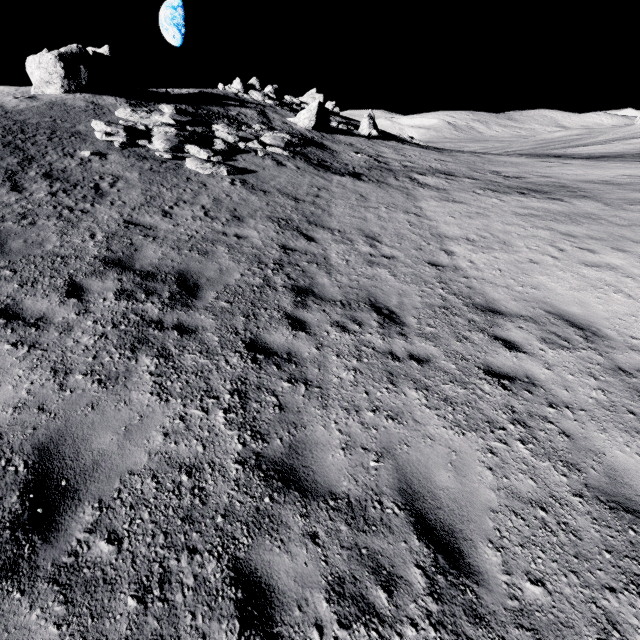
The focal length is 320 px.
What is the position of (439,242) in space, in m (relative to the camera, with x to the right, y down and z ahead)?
(3.78, -2.45, 10.12)

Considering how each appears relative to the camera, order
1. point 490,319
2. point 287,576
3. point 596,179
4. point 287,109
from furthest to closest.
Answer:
point 287,109 > point 596,179 > point 490,319 > point 287,576

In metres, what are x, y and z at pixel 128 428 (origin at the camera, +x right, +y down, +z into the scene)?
(-2.40, 1.36, 4.02)

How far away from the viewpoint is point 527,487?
396 centimetres

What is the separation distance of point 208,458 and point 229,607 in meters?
1.46

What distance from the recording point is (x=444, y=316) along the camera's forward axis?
686 centimetres

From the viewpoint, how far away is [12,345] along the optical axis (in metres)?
4.80

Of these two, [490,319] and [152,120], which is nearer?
[490,319]

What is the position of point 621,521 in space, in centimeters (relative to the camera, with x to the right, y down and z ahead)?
(351, 234, 372)

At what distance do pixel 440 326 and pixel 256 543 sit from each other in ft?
16.5

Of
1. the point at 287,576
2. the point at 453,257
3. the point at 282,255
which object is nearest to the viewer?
the point at 287,576

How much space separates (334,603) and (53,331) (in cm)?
549

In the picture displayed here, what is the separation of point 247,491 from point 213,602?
98 cm

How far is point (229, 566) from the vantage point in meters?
3.04

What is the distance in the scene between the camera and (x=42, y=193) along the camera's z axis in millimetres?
9109

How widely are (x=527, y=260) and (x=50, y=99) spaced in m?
22.0

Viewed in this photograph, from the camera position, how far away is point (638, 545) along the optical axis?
3529 mm

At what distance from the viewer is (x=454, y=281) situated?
8.17m

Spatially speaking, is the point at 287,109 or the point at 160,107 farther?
the point at 287,109

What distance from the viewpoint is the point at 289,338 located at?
5809 millimetres

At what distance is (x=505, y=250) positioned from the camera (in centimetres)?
958

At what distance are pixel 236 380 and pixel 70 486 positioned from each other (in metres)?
2.18

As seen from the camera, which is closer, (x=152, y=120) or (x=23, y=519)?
(x=23, y=519)
